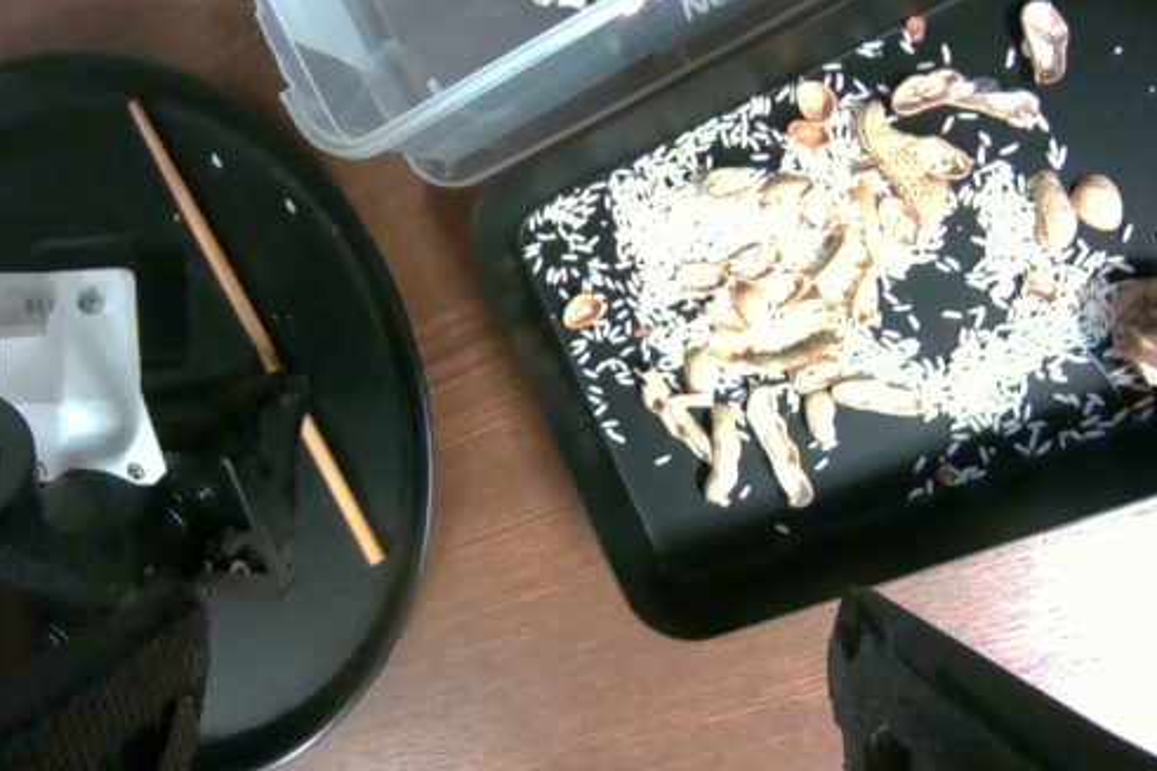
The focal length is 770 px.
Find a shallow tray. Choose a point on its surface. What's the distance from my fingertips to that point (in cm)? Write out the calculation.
Where the fingertips would meet: pixel (512, 626), depth ~ 9.5 cm
Shallow tray: pixel (734, 567), depth ~ 31.2 cm
Ahead = object depth - fingertip depth = 31.2 - 9.5 = 21.7 cm
Right of the fingertips ~ 9.0 cm
Down from the fingertips ~ 5.6 cm
Distance = sqrt(ahead**2 + right**2 + down**2) = sqrt(21.7**2 + 9.0**2 + 5.6**2) = 24.2 cm
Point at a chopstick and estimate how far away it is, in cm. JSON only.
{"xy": [208, 244], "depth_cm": 34.8}
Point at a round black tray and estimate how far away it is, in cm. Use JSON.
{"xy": [5, 185], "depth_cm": 38.3}
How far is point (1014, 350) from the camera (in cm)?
27.8
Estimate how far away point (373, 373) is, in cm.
34.2
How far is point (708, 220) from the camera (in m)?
0.300
